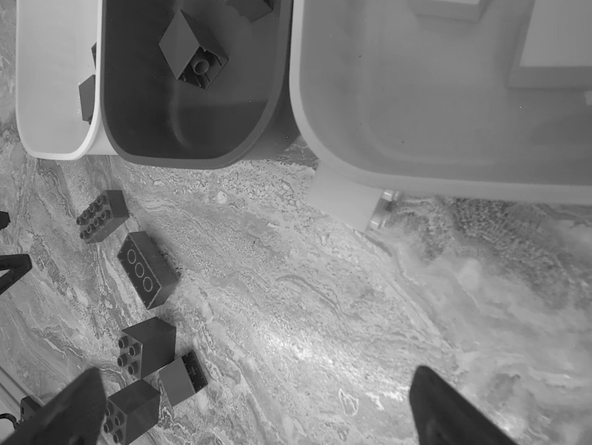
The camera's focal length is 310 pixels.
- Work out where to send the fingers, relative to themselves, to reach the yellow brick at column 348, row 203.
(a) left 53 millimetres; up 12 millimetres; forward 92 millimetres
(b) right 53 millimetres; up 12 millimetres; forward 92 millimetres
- b
